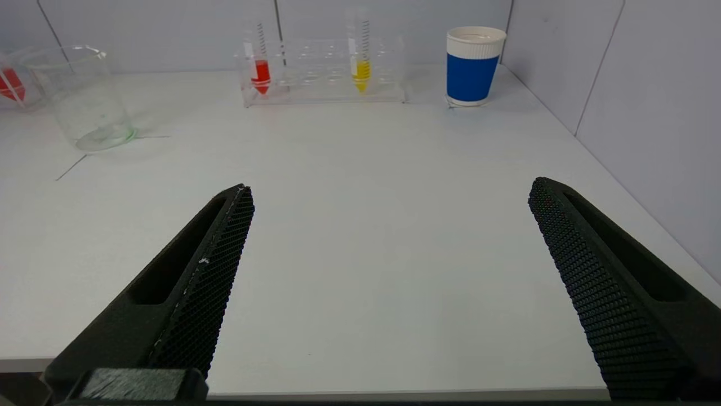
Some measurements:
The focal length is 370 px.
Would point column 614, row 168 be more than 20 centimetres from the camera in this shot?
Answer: Yes.
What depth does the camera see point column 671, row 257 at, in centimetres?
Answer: 28.7 centimetres.
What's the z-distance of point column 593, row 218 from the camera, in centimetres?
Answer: 10.0 centimetres.
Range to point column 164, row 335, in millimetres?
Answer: 71 millimetres.
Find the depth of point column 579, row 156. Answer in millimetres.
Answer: 408 millimetres.
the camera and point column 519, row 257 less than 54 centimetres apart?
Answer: Yes.
